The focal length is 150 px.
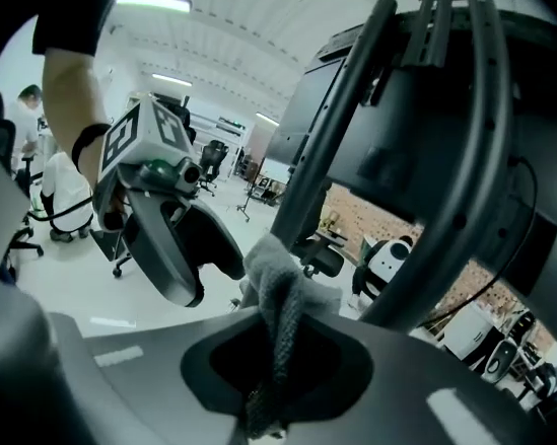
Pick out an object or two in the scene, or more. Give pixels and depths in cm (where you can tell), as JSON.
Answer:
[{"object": "TV stand", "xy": [317, 159], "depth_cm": 22.8}, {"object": "white ceiling", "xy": [230, 41]}, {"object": "grey knitted cloth", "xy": [273, 288], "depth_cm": 8.6}]

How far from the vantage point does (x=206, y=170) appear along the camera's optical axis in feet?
9.399

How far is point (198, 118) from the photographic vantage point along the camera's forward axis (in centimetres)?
410.9

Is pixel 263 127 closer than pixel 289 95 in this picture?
No

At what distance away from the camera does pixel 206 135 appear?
446.2 centimetres

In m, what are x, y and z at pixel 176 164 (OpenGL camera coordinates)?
(-0.107, 0.061, -0.138)

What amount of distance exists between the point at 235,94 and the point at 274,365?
5898 millimetres

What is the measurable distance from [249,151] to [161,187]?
5.734 m

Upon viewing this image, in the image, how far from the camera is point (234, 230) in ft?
7.606

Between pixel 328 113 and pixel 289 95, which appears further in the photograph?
pixel 289 95

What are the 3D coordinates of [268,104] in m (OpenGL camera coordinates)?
(-0.330, 3.649, -4.103)

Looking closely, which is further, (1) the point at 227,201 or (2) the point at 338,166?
(1) the point at 227,201

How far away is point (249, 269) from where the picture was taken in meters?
0.106

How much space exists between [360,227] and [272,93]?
13.146 ft

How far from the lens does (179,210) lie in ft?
0.478

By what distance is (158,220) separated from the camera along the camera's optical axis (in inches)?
3.75

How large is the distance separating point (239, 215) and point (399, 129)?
288.0 centimetres

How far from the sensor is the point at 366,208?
9.328 feet
